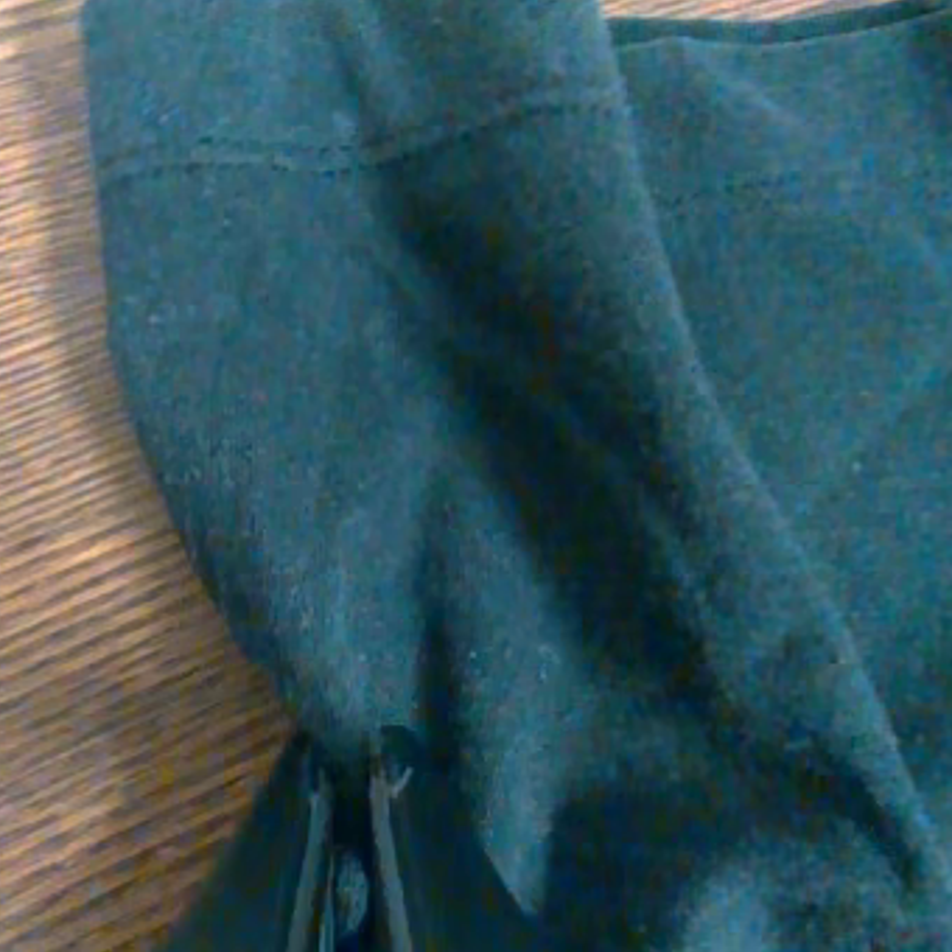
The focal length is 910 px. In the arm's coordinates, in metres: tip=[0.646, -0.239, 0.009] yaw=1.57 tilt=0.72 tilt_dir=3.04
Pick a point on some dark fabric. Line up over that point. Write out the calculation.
Dark fabric: pixel (684, 343)
Where the gripper would land: (346, 768)
Error right in the image: about 0.040 m
Error up in the image: about 0.050 m
Image right, in the arm's axes = (cos(yaw), sin(yaw)) = (cos(1.57), sin(1.57)) = (0.001, 1.000)
Image up, in the arm's axes = (-sin(yaw), cos(yaw)) = (-1.000, 0.001)
Move = error right * image right + error up * image up = 0.040 * (0.001, 1.000) + 0.050 * (-1.000, 0.001) = (-0.050, 0.040) m
Target = tip + move = (0.646, -0.239) + (-0.050, 0.040) = (0.596, -0.199) m
Length of the move = sqrt((-0.050)^2 + 0.040^2) = 0.064 m
Lined up to begin with (within 0.02 m)? 0.064 >= 0.02, so no
